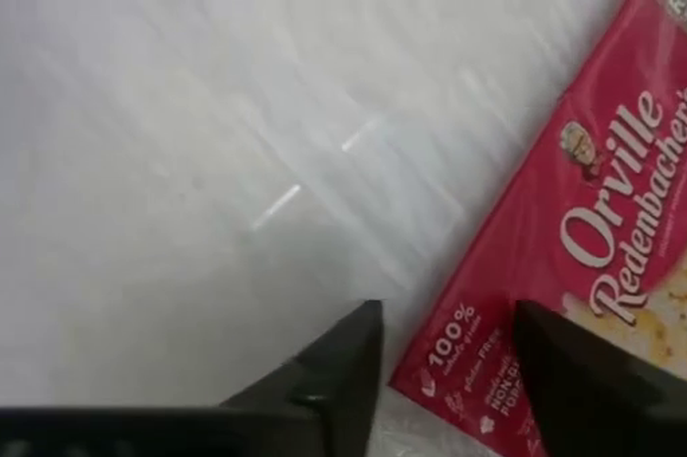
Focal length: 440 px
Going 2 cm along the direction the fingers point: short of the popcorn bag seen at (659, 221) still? no
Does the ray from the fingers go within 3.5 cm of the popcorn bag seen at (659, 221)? no
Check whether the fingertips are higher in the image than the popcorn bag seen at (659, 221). no
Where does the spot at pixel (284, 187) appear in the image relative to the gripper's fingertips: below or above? above
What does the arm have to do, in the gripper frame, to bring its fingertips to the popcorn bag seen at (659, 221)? right: 5.4 cm, up: 2.3 cm, forward: 0.7 cm
